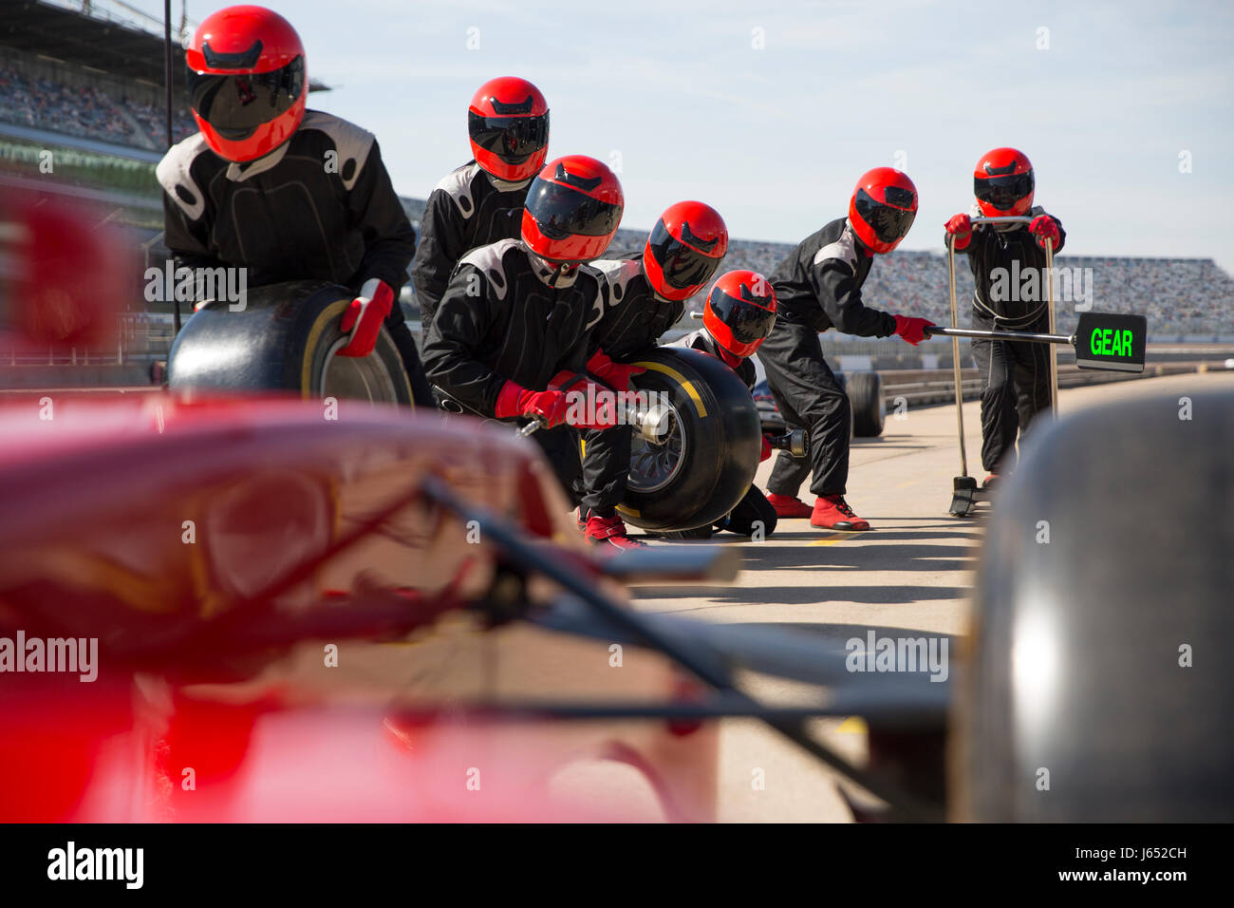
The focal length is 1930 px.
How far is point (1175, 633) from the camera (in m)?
2.620
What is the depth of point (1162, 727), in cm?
258.7
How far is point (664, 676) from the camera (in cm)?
287.8
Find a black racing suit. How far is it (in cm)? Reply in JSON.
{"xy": [296, 217], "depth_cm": 473.3}
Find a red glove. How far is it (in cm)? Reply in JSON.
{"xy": [365, 317], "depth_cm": 442.5}
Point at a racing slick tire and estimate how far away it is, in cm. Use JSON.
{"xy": [285, 348], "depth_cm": 418.5}
